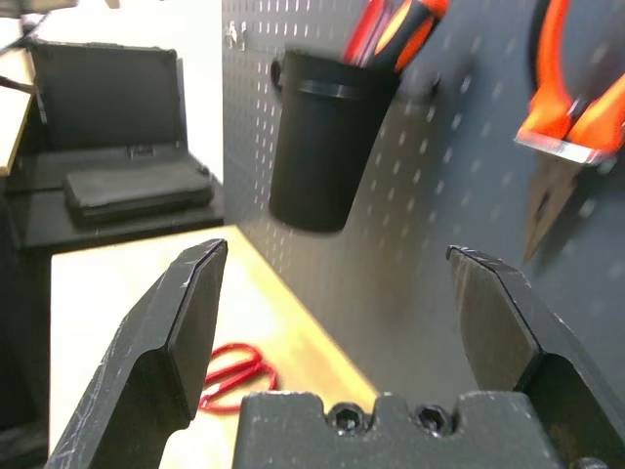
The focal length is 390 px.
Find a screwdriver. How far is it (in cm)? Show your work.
Pixel: (417, 19)
Endpoints: (390, 21), (423, 44)
Size in the image = sqrt((423 - 390)**2 + (44 - 21)**2) = 40 px
Physical size ~ 2.4 cm
Depth = focal length * physical size / size in the image = 390 * 2.4 / 40 = 23.4 cm
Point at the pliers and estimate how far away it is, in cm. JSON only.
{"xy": [578, 136], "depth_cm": 17.9}
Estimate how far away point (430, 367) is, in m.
0.327
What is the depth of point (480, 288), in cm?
10.3
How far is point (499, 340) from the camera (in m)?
0.092
